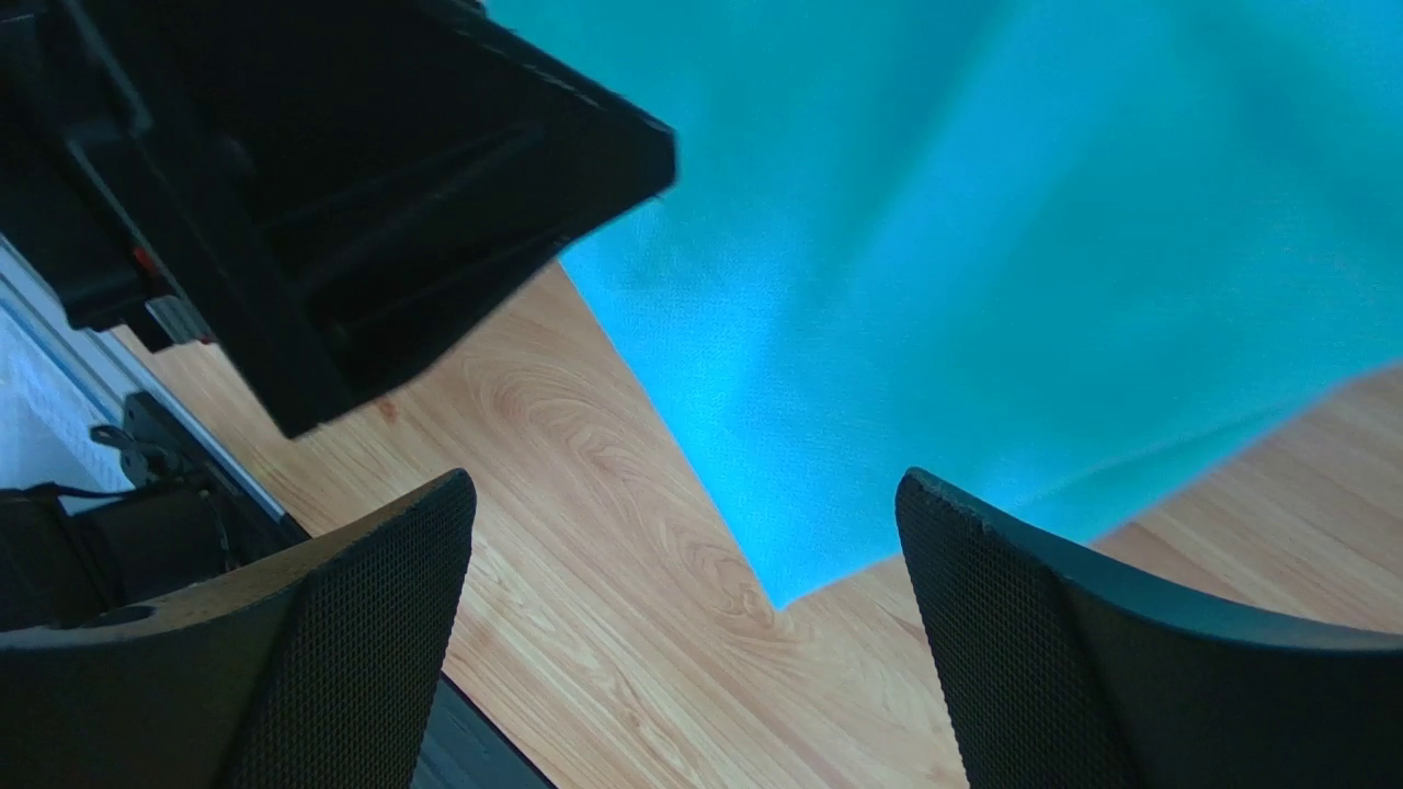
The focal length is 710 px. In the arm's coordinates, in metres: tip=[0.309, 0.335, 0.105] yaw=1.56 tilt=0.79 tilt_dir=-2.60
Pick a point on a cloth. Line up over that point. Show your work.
Cloth: at (1011, 264)
Going straight down, the gripper lands at: (819, 392)
Gap right in the picture ≈ 0.053 m
Gap up in the picture ≈ 0.041 m
Picture right, in the arm's axes = (cos(yaw), sin(yaw)) = (cos(1.56), sin(1.56)) = (0.011, 1.000)
Picture up, in the arm's axes = (-sin(yaw), cos(yaw)) = (-1.000, 0.011)
Move = gap right * picture right + gap up * picture up = 0.053 * (0.011, 1.000) + 0.041 * (-1.000, 0.011) = (-0.040, 0.053) m
Goal = tip + move = (0.309, 0.335) + (-0.040, 0.053) = (0.269, 0.388) m
Length of the move = sqrt((-0.040)^2 + 0.053^2) = 0.066 m
Lined up before the move (within 0.02 m)? 0.066 >= 0.02, so no
